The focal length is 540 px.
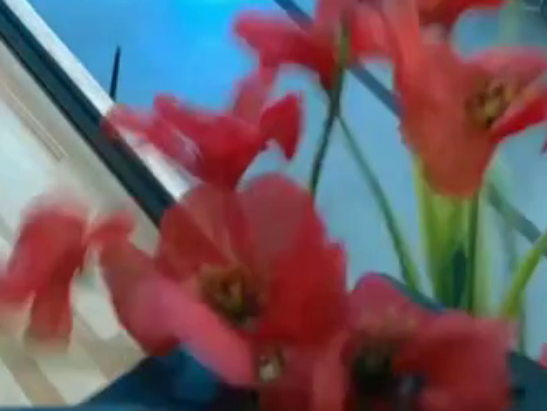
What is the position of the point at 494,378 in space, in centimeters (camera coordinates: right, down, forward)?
(2.6, 2.1, 6.5)

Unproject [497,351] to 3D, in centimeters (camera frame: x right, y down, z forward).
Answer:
(3.0, 1.9, 7.2)

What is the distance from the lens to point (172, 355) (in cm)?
7.1

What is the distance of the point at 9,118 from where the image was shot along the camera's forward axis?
0.44 m

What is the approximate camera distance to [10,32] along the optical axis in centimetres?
47.9

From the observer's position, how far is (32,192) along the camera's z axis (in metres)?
0.41

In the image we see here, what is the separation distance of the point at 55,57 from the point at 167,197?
0.17 meters

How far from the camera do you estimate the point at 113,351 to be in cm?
36.9

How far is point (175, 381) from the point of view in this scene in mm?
65

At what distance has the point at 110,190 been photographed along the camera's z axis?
43.3 centimetres

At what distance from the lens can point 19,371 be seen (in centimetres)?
34.6

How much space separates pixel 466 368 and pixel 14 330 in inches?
13.93

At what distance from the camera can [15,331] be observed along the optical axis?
35.6 cm

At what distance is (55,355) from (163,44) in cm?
163.2

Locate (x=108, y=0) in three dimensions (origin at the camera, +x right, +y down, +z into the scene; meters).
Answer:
(-0.571, -0.709, 1.879)

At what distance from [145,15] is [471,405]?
200.4cm
